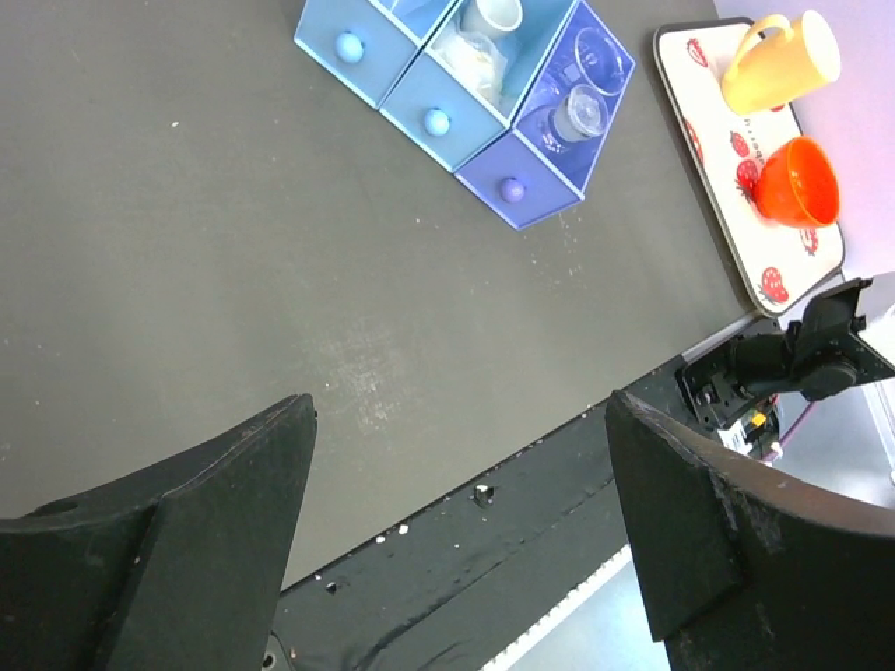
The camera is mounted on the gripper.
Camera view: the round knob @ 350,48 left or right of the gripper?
Pretty sure it's left.
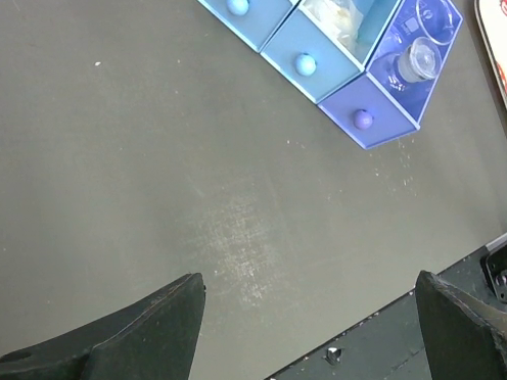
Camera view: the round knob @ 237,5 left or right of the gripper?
Pretty sure it's left.
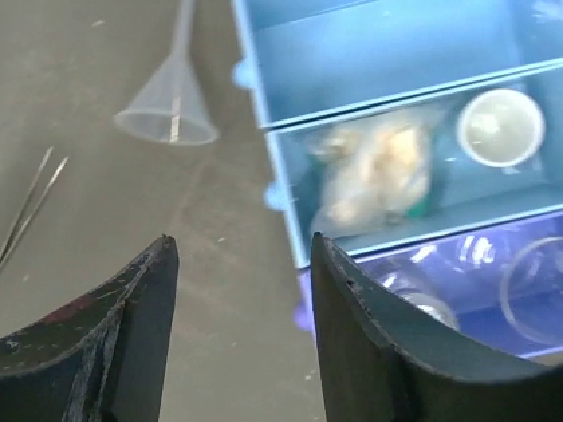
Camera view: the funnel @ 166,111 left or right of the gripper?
Pretty sure it's left.
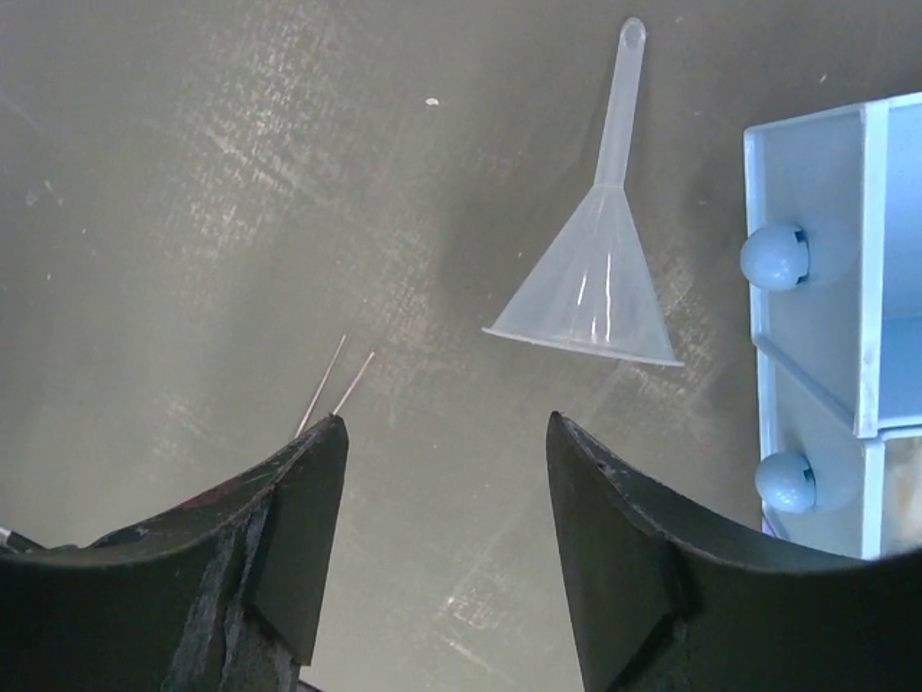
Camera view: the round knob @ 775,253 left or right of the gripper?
Pretty sure it's right.
